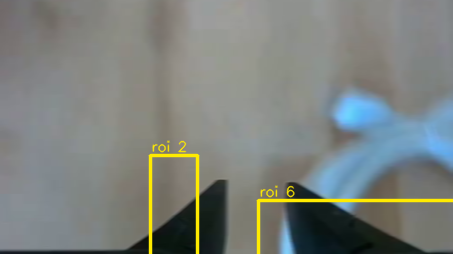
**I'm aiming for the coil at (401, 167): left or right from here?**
right

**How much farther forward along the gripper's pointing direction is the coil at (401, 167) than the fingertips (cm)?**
6.5

